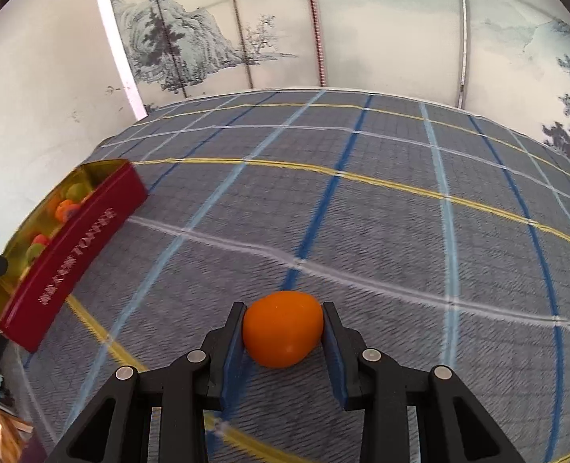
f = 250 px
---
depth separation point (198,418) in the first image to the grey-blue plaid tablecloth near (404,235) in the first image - 11.2 centimetres.
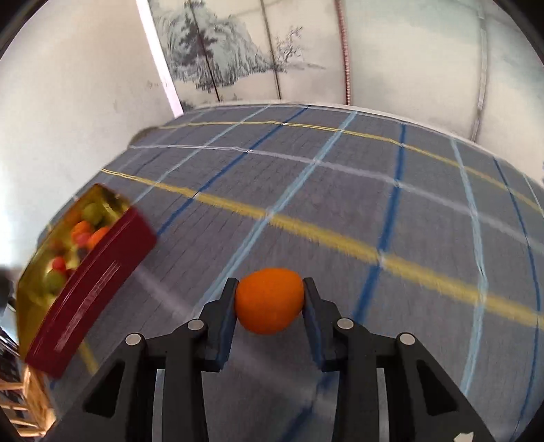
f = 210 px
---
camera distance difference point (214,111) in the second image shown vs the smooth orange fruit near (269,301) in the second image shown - 43.0 centimetres.
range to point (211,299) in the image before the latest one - 14.7 centimetres.
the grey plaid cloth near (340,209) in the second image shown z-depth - 19.2 centimetres.
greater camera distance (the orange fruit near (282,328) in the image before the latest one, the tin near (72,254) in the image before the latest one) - The tin.
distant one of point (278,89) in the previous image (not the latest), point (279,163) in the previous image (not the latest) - Point (278,89) in the previous image (not the latest).
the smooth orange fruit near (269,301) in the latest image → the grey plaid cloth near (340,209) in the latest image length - 12.5 centimetres.
